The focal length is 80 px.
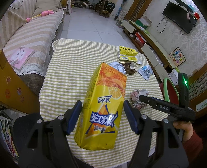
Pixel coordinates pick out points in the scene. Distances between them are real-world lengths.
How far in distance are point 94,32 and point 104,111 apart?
1.62 meters

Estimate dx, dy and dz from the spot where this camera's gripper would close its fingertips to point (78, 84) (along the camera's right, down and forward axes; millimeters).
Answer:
(-76, -24, 108)

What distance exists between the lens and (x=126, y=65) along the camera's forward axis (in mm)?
336

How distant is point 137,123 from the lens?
0.07 m

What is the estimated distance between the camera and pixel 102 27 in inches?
62.79

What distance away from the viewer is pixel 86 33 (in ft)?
4.11

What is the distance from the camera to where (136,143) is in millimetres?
192

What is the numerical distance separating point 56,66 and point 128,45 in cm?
154.4

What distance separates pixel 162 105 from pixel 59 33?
156.6 centimetres

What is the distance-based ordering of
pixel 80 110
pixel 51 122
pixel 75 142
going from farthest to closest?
pixel 75 142 > pixel 80 110 > pixel 51 122

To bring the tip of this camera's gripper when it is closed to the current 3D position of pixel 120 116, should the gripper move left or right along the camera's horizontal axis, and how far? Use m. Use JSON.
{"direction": "right", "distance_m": 0.025}

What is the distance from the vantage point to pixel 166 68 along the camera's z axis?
3.296ft

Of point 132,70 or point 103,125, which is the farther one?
point 132,70

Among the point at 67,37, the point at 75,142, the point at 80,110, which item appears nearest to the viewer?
the point at 80,110

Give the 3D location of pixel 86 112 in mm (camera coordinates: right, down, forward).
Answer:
(-22, 41, 96)

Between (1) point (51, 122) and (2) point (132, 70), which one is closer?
(1) point (51, 122)

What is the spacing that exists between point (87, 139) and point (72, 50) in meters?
0.32

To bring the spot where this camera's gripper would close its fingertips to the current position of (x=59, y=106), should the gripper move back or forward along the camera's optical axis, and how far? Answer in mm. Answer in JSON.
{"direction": "forward", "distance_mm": 54}

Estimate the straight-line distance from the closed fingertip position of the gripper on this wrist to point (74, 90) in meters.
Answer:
0.13

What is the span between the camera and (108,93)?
108 mm

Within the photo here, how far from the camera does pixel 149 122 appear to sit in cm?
6.3

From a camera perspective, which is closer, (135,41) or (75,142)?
(75,142)

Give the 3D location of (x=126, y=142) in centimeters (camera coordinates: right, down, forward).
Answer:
(7.5, 19.5, 18.6)

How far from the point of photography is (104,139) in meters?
0.08

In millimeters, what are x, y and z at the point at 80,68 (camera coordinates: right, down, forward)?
(-79, -45, 270)

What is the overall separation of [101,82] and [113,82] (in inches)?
0.77

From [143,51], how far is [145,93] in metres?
1.45
